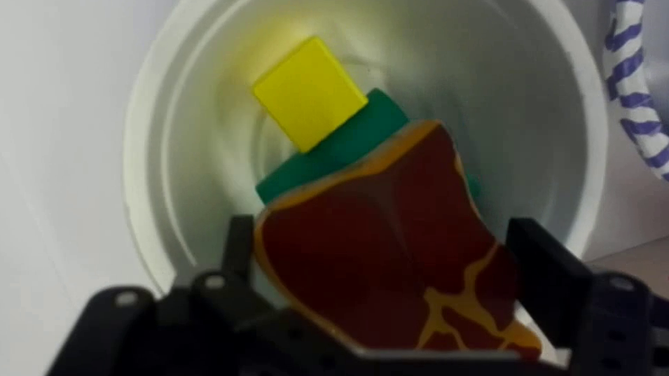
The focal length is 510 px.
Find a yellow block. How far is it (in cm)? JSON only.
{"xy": [308, 93], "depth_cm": 18.9}
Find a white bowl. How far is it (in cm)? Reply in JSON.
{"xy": [445, 24], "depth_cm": 18.4}
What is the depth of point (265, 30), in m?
0.178
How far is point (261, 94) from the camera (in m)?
0.189
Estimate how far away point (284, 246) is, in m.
0.147
